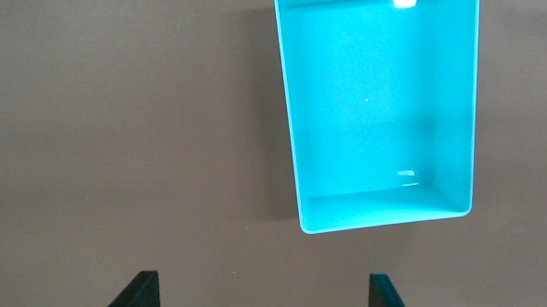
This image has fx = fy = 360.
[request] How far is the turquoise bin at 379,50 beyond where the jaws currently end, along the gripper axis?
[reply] 38.6 centimetres.
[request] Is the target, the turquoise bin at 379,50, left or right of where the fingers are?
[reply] Right.
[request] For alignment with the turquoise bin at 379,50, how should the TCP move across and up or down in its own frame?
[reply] 14.6 centimetres right / 16.6 centimetres up.
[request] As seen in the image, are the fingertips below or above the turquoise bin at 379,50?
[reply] Below.
